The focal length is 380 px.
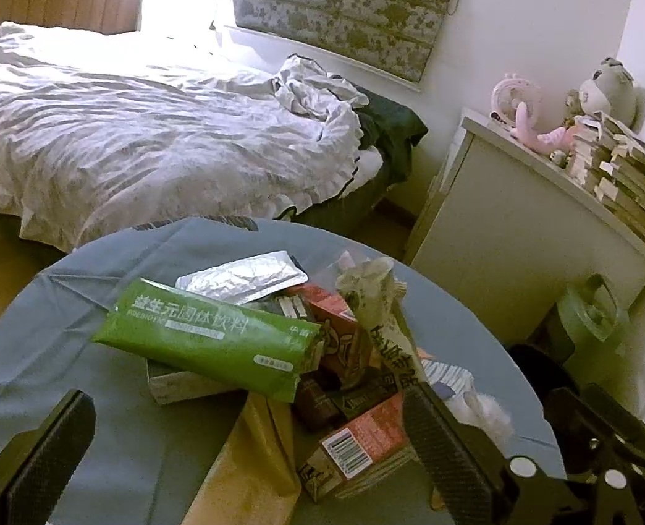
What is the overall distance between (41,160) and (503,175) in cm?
102.7

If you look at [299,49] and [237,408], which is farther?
[299,49]

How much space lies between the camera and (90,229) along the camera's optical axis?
578mm

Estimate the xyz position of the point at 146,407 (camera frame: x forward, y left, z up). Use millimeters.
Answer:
(231, 119, -101)

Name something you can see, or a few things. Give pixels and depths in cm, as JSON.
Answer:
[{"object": "round bench", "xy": [84, 305], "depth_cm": 27.0}, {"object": "silver foil pouch", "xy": [242, 277], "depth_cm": 28.6}, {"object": "brown paper bag", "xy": [242, 484], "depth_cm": 20.3}, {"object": "green drink packet", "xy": [205, 345], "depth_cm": 22.1}, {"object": "red carton", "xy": [359, 447], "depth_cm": 21.6}]

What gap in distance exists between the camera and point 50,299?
0.257 metres

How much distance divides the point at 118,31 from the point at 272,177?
2313mm

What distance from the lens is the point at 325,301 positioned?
0.945ft

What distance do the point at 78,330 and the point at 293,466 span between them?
0.193 meters

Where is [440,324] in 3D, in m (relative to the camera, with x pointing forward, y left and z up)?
(0.450, -0.147, -0.073)

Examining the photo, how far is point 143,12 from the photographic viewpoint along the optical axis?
2.151 meters

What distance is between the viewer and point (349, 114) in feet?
4.459

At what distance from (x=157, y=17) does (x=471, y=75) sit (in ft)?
6.960

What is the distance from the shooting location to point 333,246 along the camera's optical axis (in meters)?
0.497

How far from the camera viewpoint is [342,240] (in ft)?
1.690

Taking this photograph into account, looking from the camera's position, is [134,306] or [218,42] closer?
[134,306]

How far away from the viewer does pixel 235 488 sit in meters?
0.199

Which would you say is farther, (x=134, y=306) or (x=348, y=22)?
(x=348, y=22)
